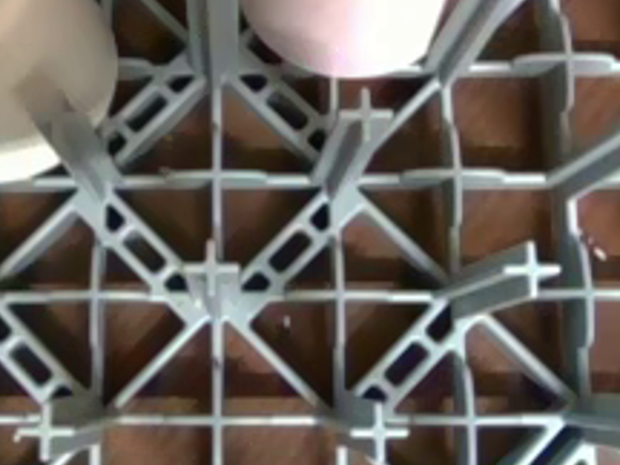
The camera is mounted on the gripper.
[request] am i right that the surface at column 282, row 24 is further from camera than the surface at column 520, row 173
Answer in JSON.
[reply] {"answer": false}
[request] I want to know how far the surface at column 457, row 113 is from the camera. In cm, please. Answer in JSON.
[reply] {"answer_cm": 31.9}
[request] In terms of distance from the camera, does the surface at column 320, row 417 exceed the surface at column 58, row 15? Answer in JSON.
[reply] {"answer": true}
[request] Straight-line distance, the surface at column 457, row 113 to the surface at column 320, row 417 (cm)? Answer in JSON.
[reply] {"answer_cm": 11.1}
